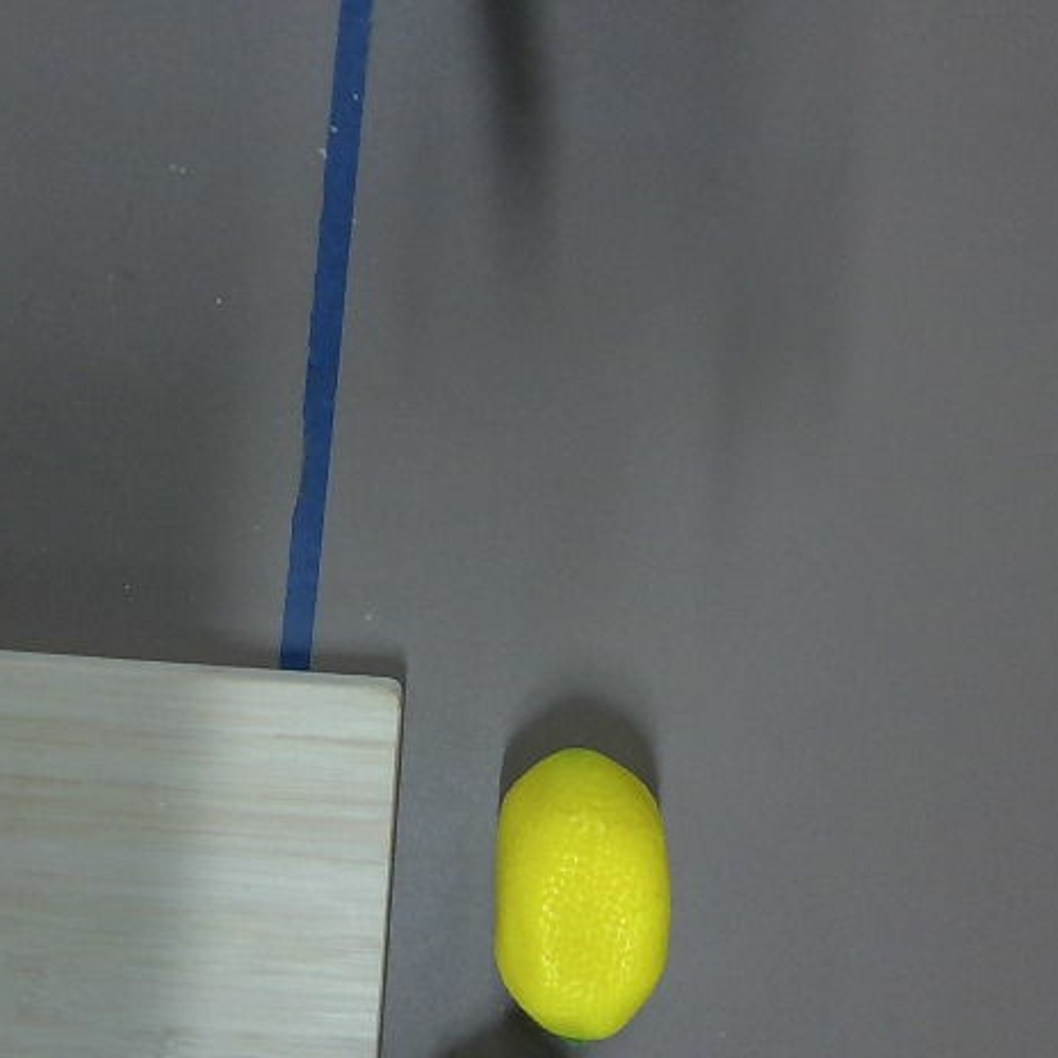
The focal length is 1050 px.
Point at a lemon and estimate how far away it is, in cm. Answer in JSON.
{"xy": [582, 938], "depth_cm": 29.9}
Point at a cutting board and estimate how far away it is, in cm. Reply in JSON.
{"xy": [28, 853], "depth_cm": 32.6}
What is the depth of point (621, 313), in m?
0.333
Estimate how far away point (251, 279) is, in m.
0.329
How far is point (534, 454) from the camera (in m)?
0.335
